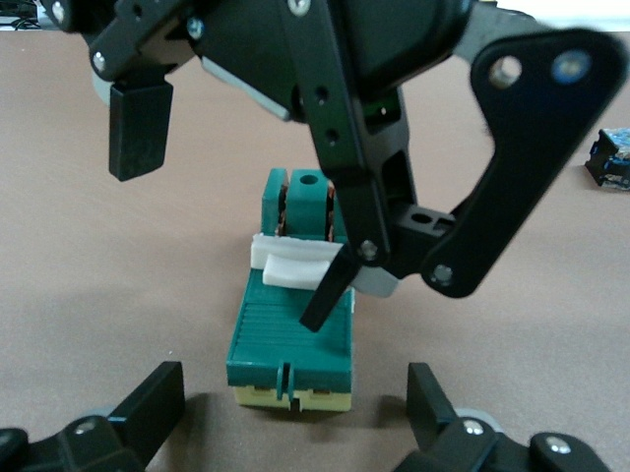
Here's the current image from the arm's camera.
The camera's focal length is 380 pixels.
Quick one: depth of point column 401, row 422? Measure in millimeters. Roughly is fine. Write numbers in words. One hundred forty-two millimetres
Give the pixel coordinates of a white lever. column 291, row 262
